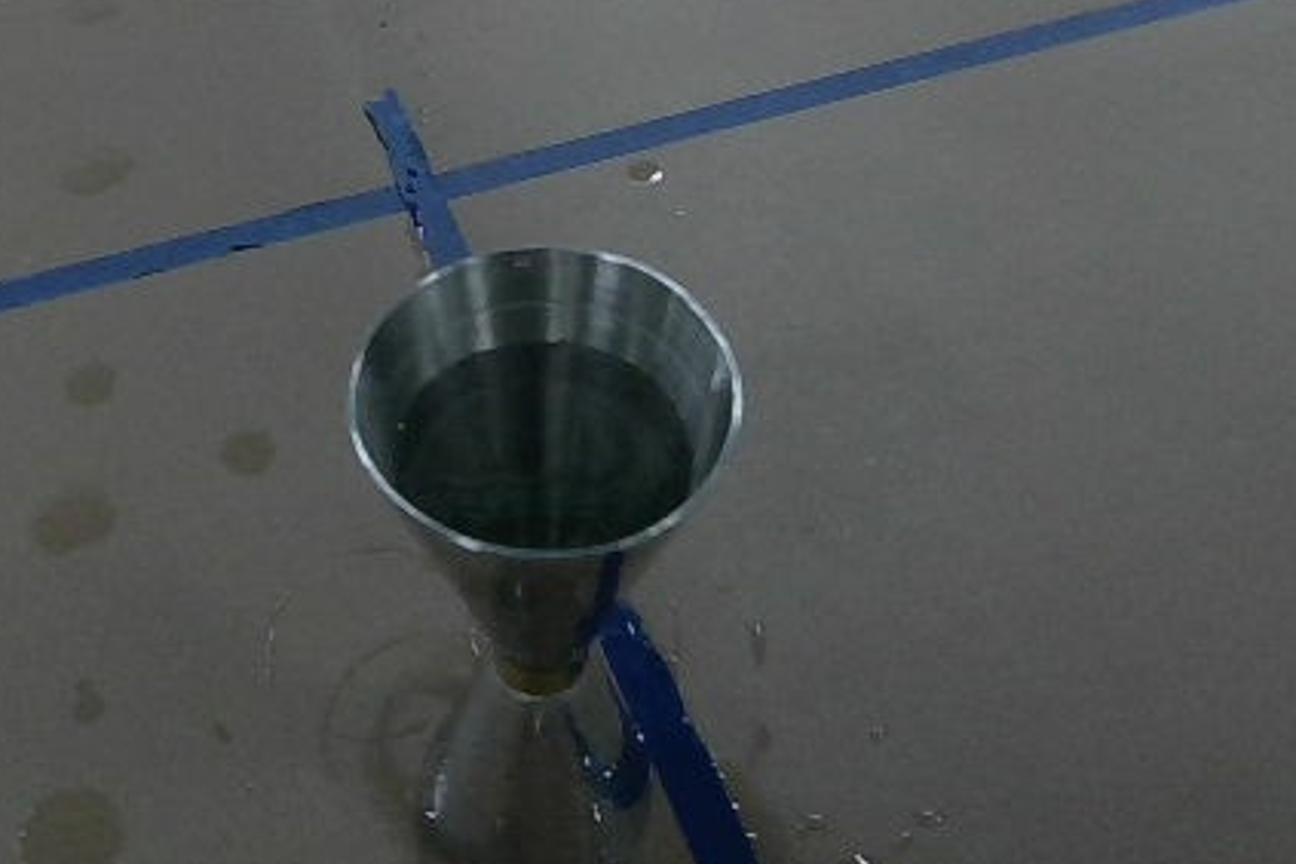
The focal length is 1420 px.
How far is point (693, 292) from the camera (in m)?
0.342
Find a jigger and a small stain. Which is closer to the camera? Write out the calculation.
Jigger: at (543, 399), depth: about 19.6 cm
Small stain: at (68, 837), depth: about 25.1 cm
Comparison: 19.6 < 25.1
Closer to the camera: jigger
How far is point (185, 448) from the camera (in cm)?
31.0
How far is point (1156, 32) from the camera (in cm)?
41.1
